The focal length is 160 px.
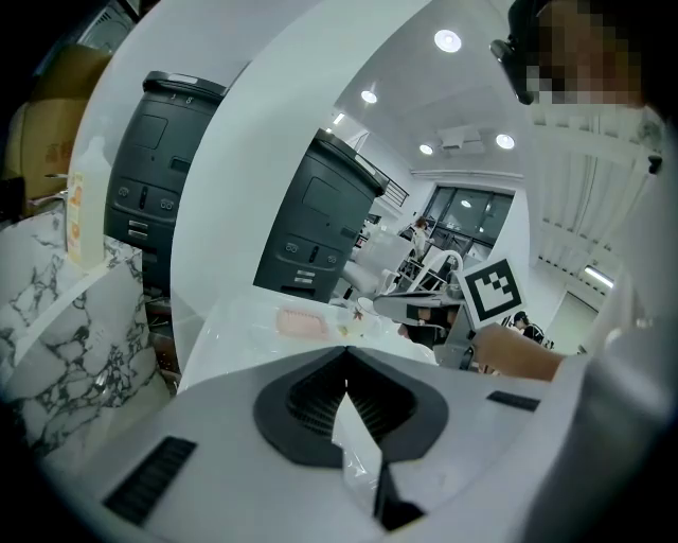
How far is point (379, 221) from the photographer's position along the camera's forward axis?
7006 mm

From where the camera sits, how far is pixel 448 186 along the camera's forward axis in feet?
17.981

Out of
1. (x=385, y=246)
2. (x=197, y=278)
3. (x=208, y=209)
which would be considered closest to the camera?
(x=208, y=209)

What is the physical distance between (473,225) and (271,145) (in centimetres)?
658.2

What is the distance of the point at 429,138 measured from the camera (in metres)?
4.138

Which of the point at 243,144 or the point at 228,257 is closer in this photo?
the point at 243,144

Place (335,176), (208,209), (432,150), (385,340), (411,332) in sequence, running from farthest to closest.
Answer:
(432,150), (335,176), (385,340), (208,209), (411,332)

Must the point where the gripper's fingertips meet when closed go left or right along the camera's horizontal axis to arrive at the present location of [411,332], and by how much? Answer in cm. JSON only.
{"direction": "right", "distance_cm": 9.9}

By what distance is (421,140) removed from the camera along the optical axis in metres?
4.439

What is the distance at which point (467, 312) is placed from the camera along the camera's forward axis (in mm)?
145

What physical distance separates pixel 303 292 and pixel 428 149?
6815mm

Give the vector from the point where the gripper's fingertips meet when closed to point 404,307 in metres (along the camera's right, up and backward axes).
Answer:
(0.075, 0.004, -0.091)

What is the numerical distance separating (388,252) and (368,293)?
1.565 ft

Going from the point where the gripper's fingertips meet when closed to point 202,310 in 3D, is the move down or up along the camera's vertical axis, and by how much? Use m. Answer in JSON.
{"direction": "down", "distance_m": 0.055}

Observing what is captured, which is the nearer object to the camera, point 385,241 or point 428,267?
point 428,267

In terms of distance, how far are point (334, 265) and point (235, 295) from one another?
0.586 meters

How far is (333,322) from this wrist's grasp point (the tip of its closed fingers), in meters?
0.337

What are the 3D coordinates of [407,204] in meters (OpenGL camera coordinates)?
(3.087, 3.092, -6.881)

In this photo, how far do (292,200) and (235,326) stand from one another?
49.9cm

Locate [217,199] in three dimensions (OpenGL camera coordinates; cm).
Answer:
(-25.4, 14.4, -26.5)

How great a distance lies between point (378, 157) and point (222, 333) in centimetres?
706.3

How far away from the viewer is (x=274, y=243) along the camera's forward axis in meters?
0.628

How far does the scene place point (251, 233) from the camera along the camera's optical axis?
1.053ft

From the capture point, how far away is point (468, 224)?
4731mm

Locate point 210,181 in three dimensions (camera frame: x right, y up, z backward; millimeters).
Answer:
(-264, 177, -244)

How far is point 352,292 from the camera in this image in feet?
4.890

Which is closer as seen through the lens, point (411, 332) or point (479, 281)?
point (479, 281)
